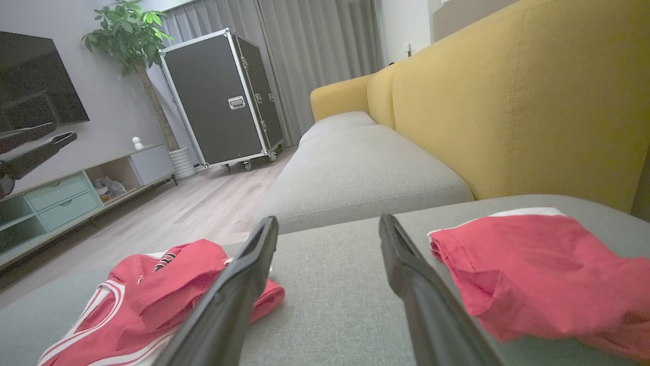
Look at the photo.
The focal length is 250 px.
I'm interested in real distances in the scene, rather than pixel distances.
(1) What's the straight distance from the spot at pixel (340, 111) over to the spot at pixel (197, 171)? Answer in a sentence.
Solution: From the spot at pixel (340, 111) to the spot at pixel (197, 171) it is 2144 mm.
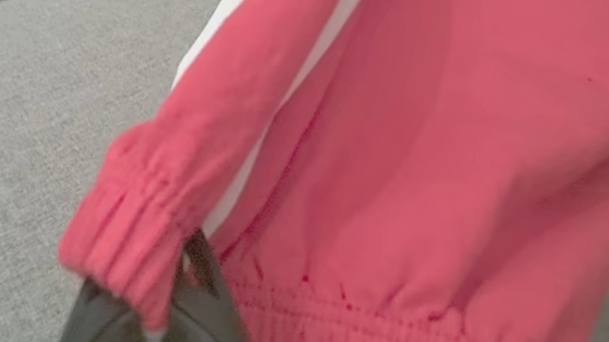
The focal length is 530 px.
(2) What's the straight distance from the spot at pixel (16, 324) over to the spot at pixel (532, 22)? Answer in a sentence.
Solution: From the spot at pixel (16, 324) to the spot at pixel (532, 22) it is 193 mm.
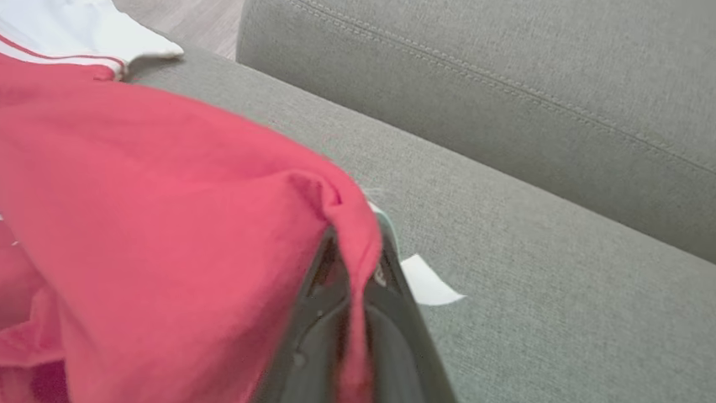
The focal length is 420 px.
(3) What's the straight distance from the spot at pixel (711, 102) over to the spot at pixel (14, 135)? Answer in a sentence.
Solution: From the spot at pixel (711, 102) to the spot at pixel (14, 135) it is 470 mm.
